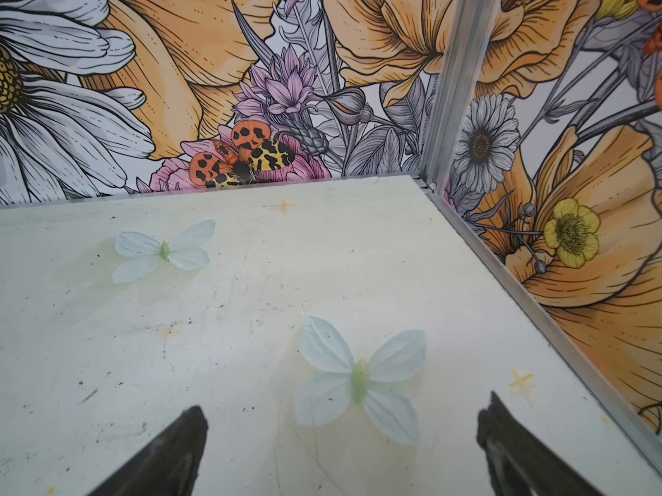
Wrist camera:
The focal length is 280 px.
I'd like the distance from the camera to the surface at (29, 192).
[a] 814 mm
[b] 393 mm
b

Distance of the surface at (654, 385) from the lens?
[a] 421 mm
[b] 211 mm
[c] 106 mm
b

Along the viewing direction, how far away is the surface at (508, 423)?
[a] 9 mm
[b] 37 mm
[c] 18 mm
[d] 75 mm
d

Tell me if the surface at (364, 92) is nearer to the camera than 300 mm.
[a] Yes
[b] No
b

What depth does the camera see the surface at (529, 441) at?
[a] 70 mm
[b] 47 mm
a

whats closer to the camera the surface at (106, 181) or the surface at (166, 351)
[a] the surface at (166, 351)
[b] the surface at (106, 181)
a

